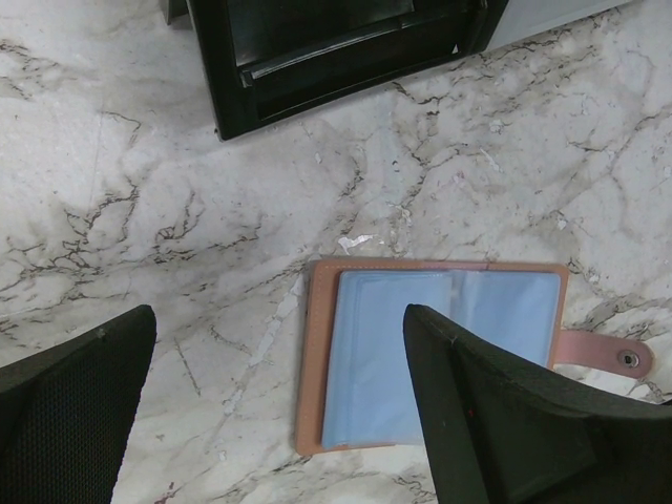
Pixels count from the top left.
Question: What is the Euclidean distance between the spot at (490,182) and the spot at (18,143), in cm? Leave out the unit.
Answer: 22.2

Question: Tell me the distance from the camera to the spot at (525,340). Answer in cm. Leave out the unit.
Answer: 26.7

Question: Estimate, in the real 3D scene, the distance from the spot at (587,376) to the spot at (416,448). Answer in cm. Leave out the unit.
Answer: 12.6

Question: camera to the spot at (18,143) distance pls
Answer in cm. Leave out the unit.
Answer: 16.8

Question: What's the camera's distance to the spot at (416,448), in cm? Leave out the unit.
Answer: 26.7

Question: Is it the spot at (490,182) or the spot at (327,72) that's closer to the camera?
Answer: spot at (327,72)

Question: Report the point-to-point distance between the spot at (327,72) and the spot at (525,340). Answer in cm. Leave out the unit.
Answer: 18.9

